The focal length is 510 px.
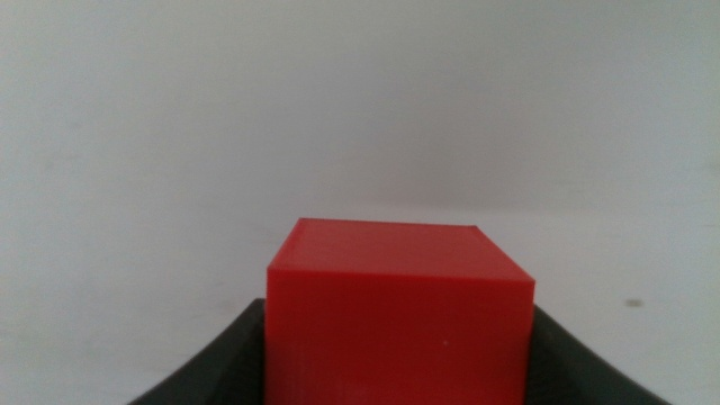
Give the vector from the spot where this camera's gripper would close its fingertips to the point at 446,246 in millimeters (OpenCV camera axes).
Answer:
(15, -20, 9)

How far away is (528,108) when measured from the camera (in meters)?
0.194

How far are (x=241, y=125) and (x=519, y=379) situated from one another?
14.0 cm

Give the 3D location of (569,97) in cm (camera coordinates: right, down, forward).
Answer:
(7.9, -3.9, 19.3)

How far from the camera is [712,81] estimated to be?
0.190m

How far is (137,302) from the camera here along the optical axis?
0.208 meters

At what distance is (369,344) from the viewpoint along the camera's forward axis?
3.89 inches

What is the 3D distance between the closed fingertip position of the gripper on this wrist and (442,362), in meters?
0.021

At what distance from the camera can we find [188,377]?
81 millimetres

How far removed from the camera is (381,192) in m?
0.199

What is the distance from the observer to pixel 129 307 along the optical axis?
20.8cm

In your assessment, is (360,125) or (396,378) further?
(360,125)

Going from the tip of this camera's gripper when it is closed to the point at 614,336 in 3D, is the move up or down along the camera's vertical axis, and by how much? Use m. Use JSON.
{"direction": "down", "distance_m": 0.021}

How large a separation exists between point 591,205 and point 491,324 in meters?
0.117

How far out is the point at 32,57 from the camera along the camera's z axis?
7.88 inches

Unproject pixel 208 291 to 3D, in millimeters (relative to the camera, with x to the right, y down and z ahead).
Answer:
(-61, 36, 205)

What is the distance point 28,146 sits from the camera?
203 millimetres

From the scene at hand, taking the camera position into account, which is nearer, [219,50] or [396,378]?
[396,378]

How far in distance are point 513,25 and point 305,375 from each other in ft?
0.496

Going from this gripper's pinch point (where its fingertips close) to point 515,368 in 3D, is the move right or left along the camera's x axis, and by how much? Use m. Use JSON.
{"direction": "right", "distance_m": 0.024}

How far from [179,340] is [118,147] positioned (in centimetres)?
8.1

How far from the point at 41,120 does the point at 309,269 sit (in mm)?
163

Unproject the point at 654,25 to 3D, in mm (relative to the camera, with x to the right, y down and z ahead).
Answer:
(109, -65, 189)

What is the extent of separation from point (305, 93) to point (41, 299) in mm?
138

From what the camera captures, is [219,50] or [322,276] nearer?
[322,276]
